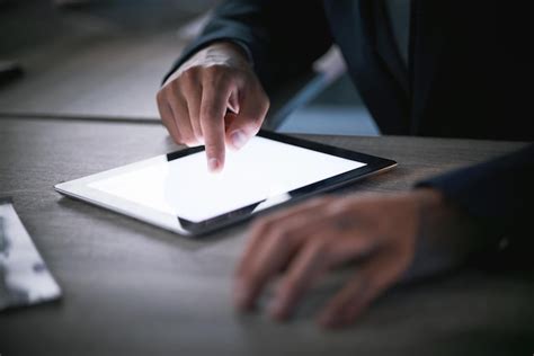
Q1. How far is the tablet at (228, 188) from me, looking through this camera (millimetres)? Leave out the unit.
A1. 745

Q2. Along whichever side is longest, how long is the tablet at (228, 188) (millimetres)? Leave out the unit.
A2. 260

